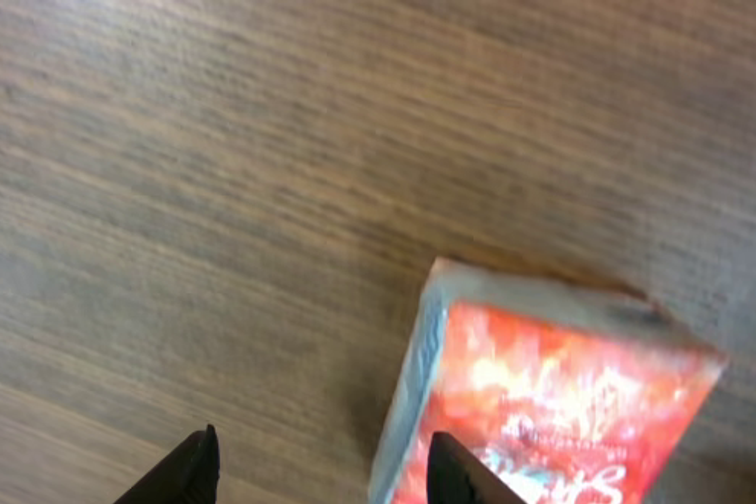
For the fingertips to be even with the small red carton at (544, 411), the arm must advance 0.7 centimeters.
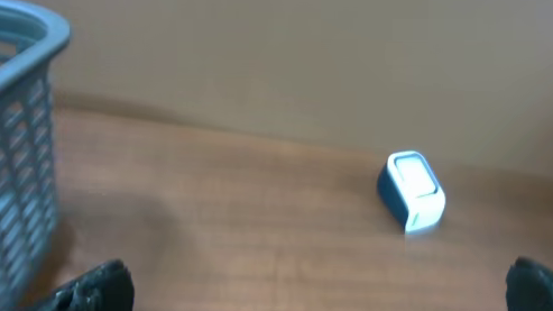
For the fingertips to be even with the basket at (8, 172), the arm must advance 19.2 centimeters.
